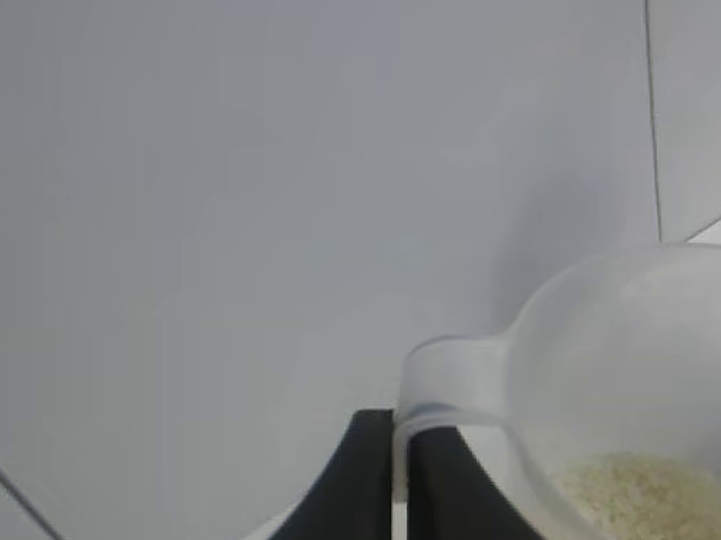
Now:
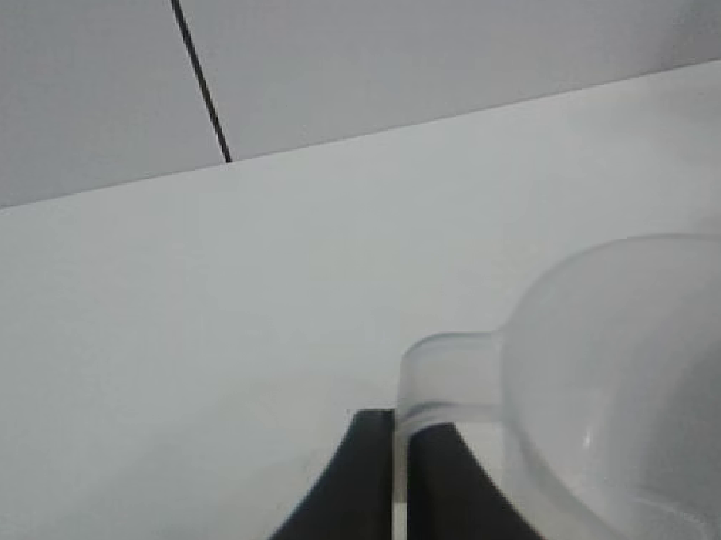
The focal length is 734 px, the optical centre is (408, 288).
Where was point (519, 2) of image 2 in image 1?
[366, 351]
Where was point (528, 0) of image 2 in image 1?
[373, 347]
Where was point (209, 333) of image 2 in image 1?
out of view
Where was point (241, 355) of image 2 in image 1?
out of view
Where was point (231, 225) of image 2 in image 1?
out of view
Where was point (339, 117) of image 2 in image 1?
[232, 504]
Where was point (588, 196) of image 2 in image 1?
hidden
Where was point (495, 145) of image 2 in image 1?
hidden
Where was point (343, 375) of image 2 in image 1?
out of view
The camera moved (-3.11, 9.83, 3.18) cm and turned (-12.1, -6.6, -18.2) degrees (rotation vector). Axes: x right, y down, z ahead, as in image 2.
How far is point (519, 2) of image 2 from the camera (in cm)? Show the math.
Match in image 1: (366, 351)
Lens distortion: small
Corrected for the turn = (366, 351) rotated by (12.1, 6.6, 18.2) degrees = (456, 195)
Shift in y = 195 - 2 = 193 px
Pixels from centre = 195 - 288 = -93 px
Depth = (focal length × move down - pixels from centre × move ahead) / shift = (734 × 9.83 - (-93) × 3.18) / 193 = (7215.22 - (-295.74)) / 193 = 7510.96 / 193 = 38.9 cm
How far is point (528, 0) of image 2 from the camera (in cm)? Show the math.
Match in image 1: (373, 347)
Lens distortion: small
Corrected for the turn = (373, 347) rotated by (12.1, 6.6, 18.2) degrees = (464, 193)
Shift in y = 193 - 0 = 193 px
Pixels from centre = 193 - 288 = -95 px
Depth = (focal length × move down - pixels from centre × move ahead) / shift = (734 × 9.83 - (-95) × 3.18) / 193 = (7215.22 - (-302.1)) / 193 = 7517.32 / 193 = 38.9 cm
